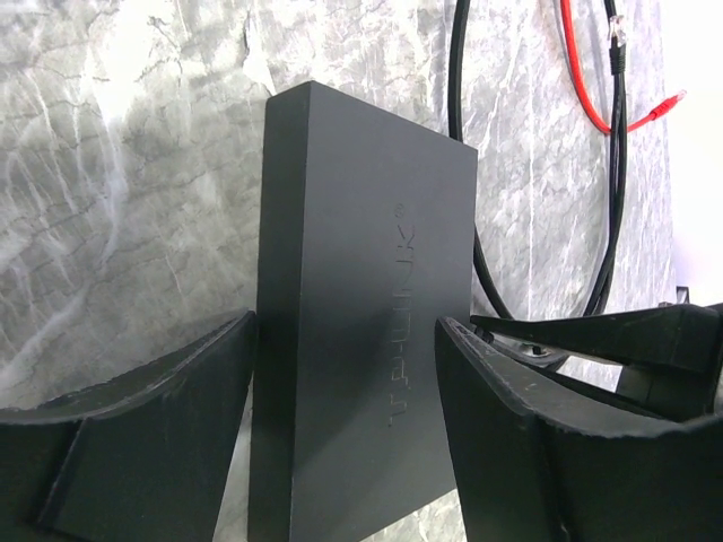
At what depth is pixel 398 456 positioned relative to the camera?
17.3 cm

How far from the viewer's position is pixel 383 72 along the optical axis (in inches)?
7.71

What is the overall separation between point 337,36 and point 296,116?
0.057m

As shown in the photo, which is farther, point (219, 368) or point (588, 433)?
point (219, 368)

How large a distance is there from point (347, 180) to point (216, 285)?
5.6cm

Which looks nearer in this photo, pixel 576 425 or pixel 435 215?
pixel 576 425

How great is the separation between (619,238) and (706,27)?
12.94 inches

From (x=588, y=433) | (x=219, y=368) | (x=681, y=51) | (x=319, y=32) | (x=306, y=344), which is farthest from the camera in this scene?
(x=681, y=51)

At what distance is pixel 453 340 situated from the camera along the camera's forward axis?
120 mm

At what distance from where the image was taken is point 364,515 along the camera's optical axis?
160mm

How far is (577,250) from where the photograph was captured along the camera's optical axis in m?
0.366

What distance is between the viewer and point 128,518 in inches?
2.89

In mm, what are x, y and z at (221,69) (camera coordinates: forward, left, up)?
(143, 45, 67)

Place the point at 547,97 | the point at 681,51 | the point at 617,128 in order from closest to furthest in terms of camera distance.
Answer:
the point at 547,97 < the point at 617,128 < the point at 681,51

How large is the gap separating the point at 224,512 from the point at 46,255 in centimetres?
10.0

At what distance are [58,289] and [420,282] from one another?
123 millimetres

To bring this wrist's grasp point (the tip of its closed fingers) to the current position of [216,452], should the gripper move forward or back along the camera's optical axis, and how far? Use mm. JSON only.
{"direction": "back", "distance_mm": 36}

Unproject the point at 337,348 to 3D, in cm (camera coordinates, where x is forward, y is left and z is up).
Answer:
(14.9, 0.8, -2.5)

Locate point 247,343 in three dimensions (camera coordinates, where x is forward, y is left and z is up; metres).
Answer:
(0.143, 0.036, -0.023)

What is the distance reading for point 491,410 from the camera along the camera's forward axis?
85 millimetres

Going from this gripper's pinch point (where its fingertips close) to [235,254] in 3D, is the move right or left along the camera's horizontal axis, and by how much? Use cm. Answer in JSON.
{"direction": "left", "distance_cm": 3.6}

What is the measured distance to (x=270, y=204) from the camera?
0.495 ft

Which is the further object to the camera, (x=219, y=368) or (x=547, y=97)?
(x=547, y=97)

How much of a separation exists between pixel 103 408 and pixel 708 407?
0.166 meters

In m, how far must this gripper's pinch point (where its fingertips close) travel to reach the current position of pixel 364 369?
0.020

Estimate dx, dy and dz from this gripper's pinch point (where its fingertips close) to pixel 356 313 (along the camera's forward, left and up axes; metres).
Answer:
(0.005, -0.005, 0.004)

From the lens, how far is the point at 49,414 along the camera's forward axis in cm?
6.3
